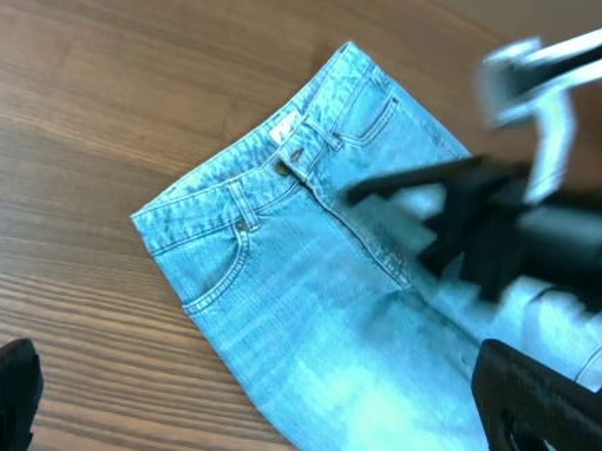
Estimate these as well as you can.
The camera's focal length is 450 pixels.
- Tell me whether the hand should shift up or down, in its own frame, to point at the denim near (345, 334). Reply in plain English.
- It's down.
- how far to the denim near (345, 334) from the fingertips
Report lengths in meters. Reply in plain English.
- My estimate: 0.377 m.
